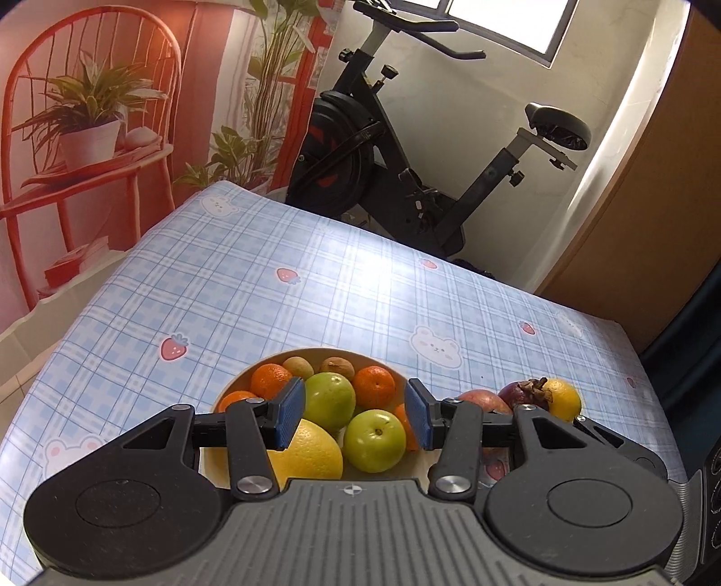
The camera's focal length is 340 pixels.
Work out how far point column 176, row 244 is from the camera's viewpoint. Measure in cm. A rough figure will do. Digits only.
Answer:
36
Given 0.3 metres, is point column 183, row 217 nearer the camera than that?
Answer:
no
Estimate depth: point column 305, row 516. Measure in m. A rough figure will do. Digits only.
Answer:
0.05
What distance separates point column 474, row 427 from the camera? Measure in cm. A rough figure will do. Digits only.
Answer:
8
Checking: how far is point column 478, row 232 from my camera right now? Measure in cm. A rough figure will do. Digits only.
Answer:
128
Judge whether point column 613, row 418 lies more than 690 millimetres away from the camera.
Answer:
no
